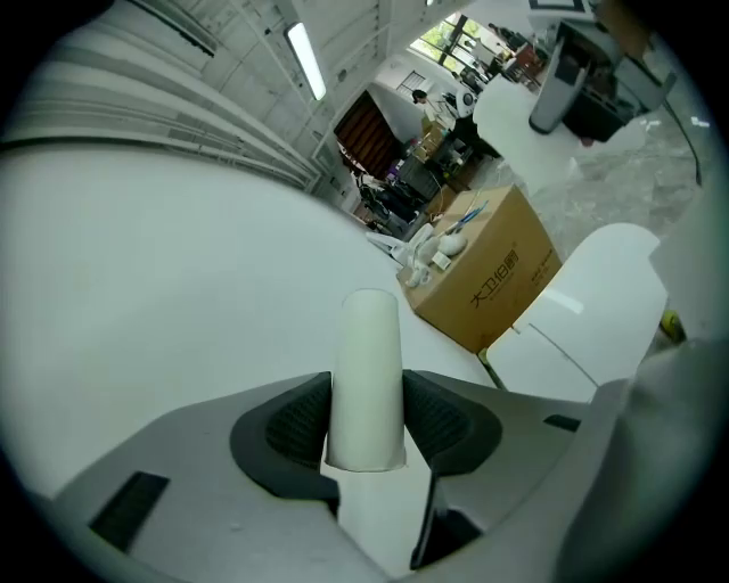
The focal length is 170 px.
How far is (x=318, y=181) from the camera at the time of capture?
12.727 ft

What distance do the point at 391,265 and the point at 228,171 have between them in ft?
5.55

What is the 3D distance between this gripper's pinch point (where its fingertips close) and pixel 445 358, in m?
0.68

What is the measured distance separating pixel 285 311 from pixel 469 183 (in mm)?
4788

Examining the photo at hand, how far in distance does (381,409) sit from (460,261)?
878mm

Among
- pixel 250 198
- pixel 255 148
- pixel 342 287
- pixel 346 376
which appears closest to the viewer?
pixel 346 376

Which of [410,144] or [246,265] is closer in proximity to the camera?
[246,265]

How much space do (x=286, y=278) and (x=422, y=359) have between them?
1.581 ft

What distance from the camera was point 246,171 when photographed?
142.0 cm

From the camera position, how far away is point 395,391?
85mm

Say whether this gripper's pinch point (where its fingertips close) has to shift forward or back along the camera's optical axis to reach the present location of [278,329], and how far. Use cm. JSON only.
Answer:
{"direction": "forward", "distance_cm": 16.7}

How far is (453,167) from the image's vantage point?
3348 millimetres

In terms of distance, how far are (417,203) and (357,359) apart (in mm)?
4280

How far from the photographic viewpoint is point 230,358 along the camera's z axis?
7.17 inches

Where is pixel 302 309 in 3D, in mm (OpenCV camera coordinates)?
(-142, 45, 363)

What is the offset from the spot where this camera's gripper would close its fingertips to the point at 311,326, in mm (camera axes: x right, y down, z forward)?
(-122, 24, 230)

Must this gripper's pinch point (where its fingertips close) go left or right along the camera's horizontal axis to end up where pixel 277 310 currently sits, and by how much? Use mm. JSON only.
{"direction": "left", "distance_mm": 181}

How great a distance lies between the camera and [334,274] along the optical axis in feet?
2.10

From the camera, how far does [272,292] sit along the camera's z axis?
341 millimetres

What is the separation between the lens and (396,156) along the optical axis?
12.799 ft

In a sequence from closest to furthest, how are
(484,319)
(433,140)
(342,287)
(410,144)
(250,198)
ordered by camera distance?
1. (342,287)
2. (250,198)
3. (484,319)
4. (433,140)
5. (410,144)

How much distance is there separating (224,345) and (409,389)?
9.52 inches

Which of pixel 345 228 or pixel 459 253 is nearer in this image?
pixel 459 253

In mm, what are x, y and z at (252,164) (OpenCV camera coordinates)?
(-1388, -1510, 1581)

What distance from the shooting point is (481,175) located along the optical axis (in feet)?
10.07

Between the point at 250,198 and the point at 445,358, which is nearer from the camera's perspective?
the point at 445,358

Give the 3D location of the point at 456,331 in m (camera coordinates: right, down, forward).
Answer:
(0.533, 0.259, 0.940)
